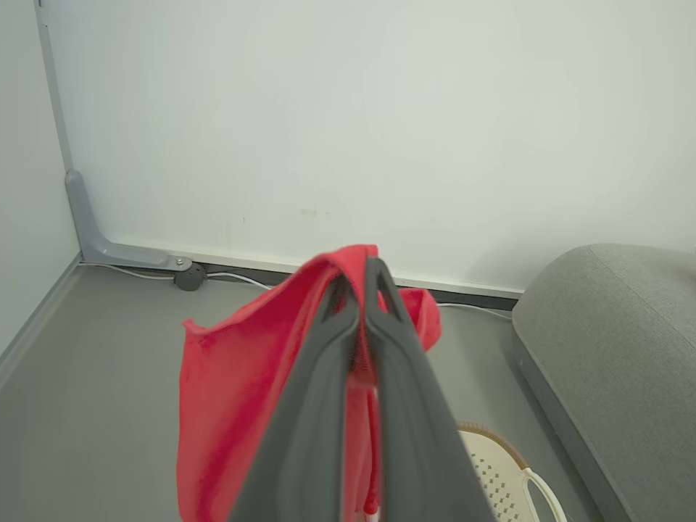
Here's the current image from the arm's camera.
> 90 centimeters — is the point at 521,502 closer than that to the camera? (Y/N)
Y.
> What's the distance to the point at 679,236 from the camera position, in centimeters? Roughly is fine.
77 centimeters.
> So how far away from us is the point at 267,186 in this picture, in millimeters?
659 millimeters.
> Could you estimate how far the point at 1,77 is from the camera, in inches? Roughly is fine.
18 inches.
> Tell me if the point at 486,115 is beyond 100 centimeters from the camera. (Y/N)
N.
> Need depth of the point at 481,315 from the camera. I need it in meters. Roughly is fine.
0.89 meters.
